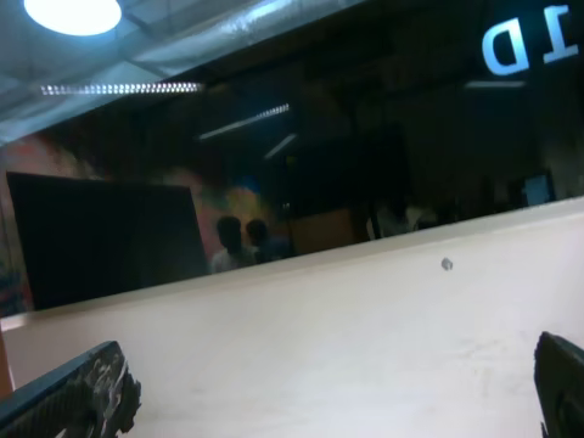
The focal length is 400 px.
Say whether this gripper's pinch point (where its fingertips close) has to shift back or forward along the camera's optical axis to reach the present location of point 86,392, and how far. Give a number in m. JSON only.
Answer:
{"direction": "back", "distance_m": 0.019}

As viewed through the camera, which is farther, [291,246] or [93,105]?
[93,105]

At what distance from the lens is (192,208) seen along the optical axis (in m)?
0.844

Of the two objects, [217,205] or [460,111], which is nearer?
[460,111]

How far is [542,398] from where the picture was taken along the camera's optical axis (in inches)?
3.28

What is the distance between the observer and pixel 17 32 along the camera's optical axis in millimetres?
1038

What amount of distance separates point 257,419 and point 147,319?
1.010 feet

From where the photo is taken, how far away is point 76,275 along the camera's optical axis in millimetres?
956

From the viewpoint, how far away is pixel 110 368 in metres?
0.083

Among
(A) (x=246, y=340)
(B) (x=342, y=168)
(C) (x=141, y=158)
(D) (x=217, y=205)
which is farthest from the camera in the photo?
(C) (x=141, y=158)

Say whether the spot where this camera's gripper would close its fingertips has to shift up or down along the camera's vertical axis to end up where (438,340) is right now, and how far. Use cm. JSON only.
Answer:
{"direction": "down", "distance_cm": 16.8}

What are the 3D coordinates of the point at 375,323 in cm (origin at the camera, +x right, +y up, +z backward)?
(14.7, -18.2, -68.4)

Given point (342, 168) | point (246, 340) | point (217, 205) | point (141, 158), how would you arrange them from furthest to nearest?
point (141, 158) > point (217, 205) > point (246, 340) > point (342, 168)

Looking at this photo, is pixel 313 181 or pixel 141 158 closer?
pixel 313 181

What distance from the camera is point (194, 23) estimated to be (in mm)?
837

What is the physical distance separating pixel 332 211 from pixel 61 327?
698 mm

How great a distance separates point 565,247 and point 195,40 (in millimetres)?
789

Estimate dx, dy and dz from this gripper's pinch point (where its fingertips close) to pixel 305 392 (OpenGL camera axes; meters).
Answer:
(0.022, -0.286, -0.635)

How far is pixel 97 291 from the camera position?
93.1 cm

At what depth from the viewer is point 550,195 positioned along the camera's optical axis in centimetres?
59.0

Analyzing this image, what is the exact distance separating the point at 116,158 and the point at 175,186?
0.572ft

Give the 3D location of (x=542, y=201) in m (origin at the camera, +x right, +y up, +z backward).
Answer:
(0.393, 0.028, -0.594)

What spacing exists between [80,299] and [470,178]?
2.902 ft

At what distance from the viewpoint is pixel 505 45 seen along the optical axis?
612 millimetres

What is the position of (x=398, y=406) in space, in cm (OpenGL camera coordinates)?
(18.5, -32.5, -67.1)

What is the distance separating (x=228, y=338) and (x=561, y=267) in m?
0.598

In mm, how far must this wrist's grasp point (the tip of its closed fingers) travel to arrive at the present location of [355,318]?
627
